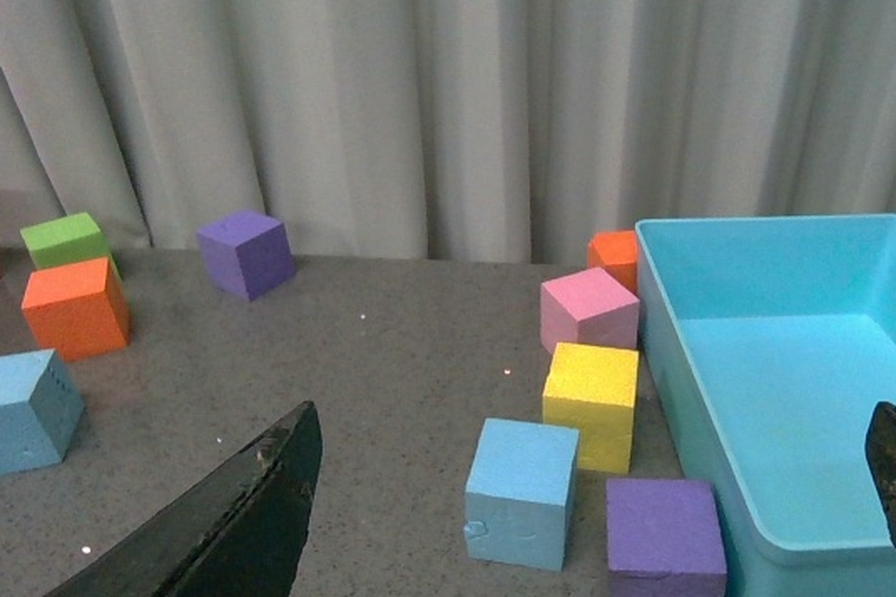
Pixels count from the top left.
Projected onto the approach axis, the distance from the fingertips to the purple cube located at (664, 537) comes to 154 mm.
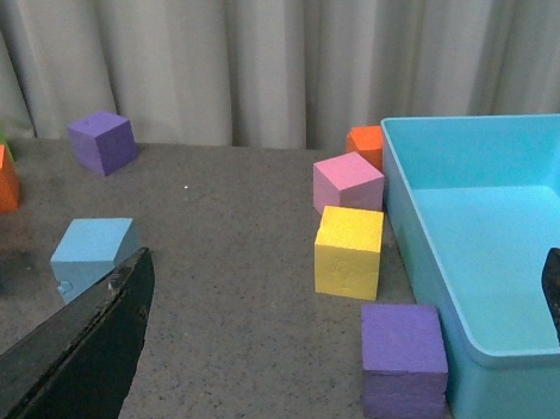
Projected onto the approach axis, the distance from the fingertips to the blue block located at (97, 244) comes to 255 mm.
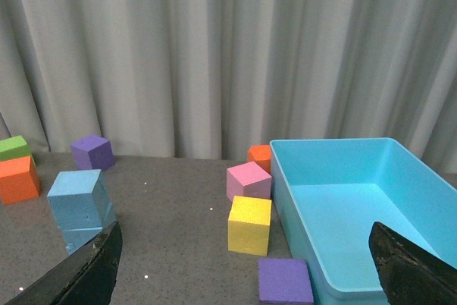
Projected onto the approach axis, the distance from the fingertips to the yellow cube located at (248, 221) comes to 255 mm.
